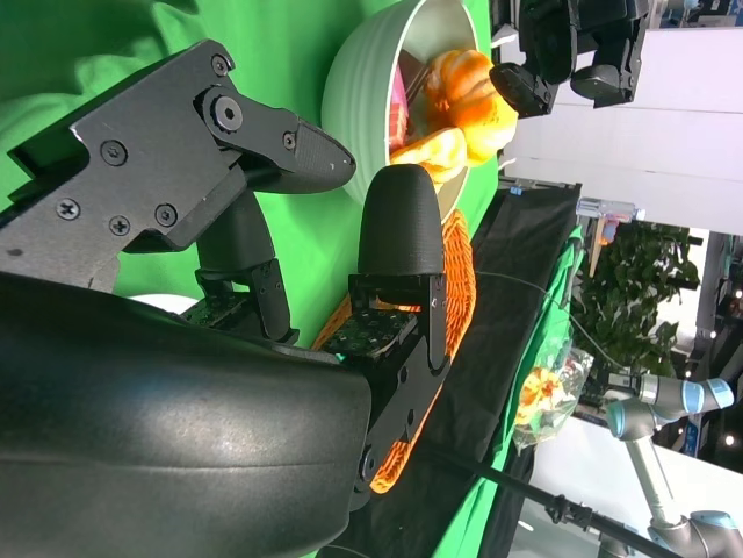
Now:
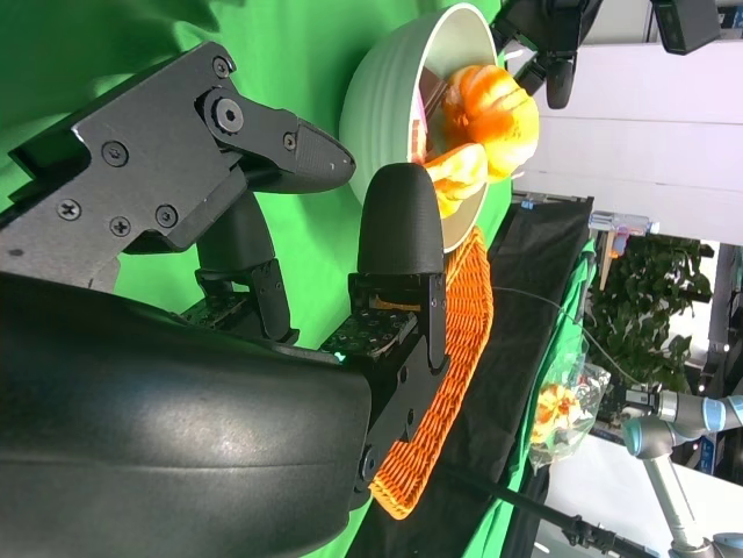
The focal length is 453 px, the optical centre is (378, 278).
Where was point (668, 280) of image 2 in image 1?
[656, 268]
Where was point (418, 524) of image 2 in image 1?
[403, 502]
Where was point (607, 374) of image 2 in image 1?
[590, 358]
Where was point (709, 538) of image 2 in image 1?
[687, 516]
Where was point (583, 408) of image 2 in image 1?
[566, 390]
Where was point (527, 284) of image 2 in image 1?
[514, 269]
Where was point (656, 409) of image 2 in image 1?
[637, 392]
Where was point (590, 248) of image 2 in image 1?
[577, 234]
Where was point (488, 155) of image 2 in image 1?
[467, 139]
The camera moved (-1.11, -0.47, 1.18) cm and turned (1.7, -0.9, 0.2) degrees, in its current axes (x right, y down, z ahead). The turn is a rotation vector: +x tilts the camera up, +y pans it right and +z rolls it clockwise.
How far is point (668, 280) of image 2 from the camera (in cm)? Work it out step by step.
In image 1: (656, 268)
Lens distortion: small
Without the rotation = (656, 268) rotated by (-1.7, 0.9, -0.2) degrees = (666, 280)
Disparity in x = 666 - 668 = -2 px, too small to triangulate
Estimated depth ~ 408.6 cm
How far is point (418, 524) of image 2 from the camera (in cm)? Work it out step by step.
In image 1: (403, 502)
Lens distortion: small
Without the rotation = (403, 502) rotated by (-1.7, 0.9, -0.2) degrees = (411, 519)
Disparity in x = 411 - 418 = -7 px, too small to triangulate
Estimated depth ~ 87.9 cm
